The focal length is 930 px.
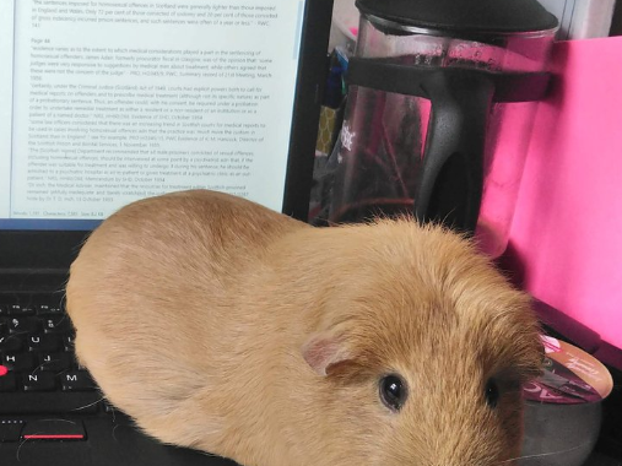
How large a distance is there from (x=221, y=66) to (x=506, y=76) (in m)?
0.19

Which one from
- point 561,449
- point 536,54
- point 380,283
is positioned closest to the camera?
point 380,283

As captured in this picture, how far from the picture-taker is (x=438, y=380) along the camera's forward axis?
1.49ft

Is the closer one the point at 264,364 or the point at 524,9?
the point at 264,364

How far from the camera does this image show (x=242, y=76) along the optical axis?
0.69 meters

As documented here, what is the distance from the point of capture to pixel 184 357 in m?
0.52

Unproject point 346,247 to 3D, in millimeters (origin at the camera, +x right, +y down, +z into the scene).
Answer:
(16, 7, 493)

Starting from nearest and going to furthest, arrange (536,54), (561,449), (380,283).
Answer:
(380,283)
(561,449)
(536,54)

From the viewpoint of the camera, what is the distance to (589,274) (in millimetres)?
691

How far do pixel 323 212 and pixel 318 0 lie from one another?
0.20 metres

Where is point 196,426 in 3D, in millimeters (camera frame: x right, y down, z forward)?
(-64, 109, 524)

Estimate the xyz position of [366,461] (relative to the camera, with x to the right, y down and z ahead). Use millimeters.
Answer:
(24, 109, 462)

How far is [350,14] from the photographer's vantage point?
88cm

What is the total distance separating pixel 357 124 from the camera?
0.77m

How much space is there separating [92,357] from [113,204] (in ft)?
0.54

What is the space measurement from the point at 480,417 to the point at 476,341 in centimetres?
4

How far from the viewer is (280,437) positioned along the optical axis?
0.49 m

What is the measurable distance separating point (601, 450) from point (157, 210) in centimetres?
32

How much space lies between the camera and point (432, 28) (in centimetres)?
61

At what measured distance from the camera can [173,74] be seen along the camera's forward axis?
67cm

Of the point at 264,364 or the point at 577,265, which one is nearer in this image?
the point at 264,364

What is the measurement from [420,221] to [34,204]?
273mm

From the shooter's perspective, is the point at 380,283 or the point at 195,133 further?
the point at 195,133
